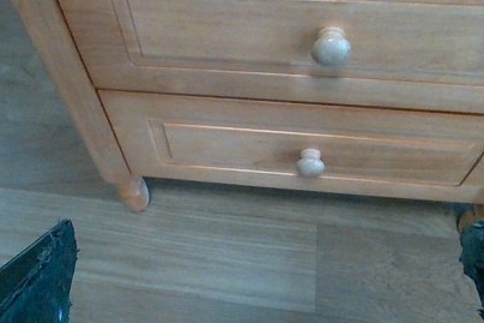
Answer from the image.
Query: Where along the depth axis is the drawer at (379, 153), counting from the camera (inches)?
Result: roughly 17.1 inches
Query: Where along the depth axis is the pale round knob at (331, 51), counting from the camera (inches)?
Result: roughly 12.3 inches
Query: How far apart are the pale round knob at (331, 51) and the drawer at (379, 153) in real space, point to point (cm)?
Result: roughly 16.0 centimeters
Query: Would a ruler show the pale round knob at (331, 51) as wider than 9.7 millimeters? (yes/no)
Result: yes
